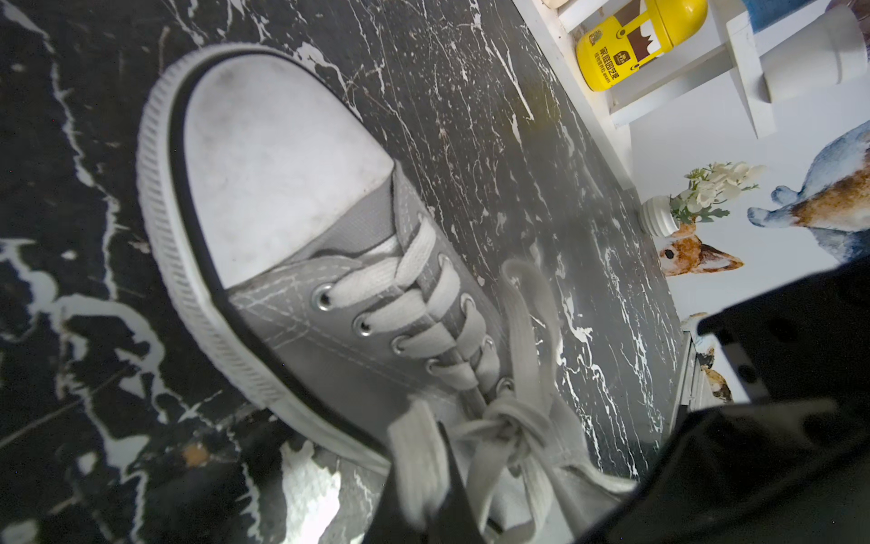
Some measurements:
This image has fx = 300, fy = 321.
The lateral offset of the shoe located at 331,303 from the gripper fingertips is 1.1 inches to the left.
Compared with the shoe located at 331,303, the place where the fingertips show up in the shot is lower.
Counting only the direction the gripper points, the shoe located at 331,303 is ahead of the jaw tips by 0.5 inches.
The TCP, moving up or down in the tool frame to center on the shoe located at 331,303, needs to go 1.5 inches up.
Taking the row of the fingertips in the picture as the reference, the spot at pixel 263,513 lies below it.
